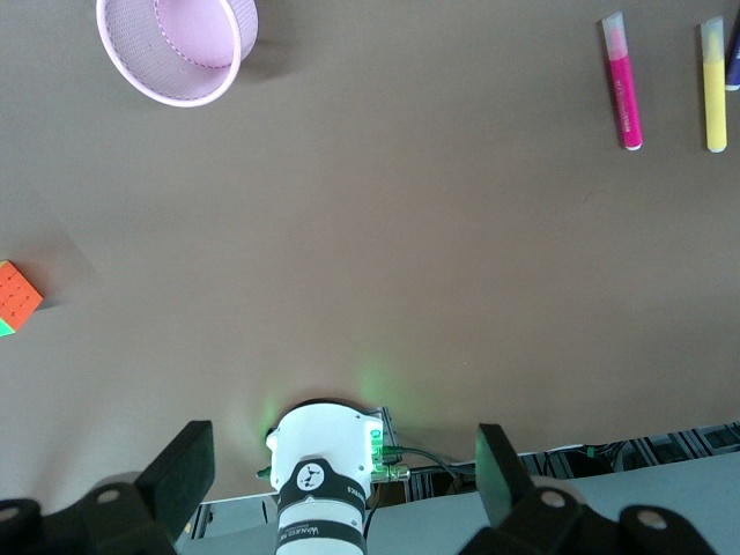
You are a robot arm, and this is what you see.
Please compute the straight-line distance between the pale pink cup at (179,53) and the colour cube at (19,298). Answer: 0.340 m
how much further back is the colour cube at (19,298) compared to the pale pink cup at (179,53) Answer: 0.125 m
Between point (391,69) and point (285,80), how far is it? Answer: 0.095 m
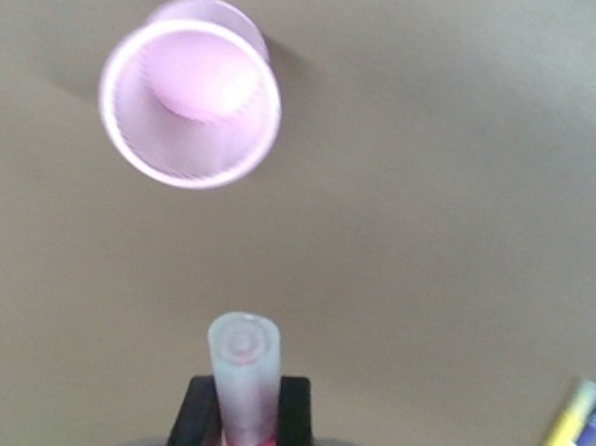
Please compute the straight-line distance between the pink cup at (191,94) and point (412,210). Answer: 0.180 m
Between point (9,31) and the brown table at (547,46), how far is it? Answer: 0.346 m
